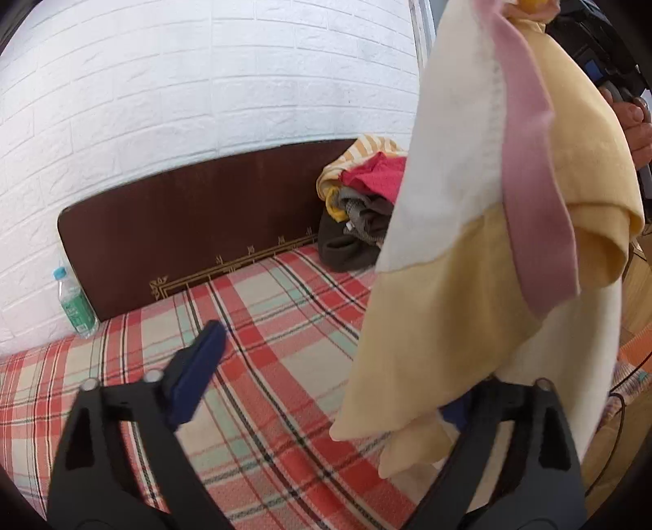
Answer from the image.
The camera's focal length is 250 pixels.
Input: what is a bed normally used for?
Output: it's normally used for sleeping or resting on.
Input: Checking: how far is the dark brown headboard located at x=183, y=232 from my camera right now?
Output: 44.0 centimeters
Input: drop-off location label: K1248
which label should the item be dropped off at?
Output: it should be dropped off at K1248.
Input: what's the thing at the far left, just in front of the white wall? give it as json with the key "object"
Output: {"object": "plastic bottle"}
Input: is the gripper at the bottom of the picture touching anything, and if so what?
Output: yes, the right side of it is touching a piece of hanging fabric.
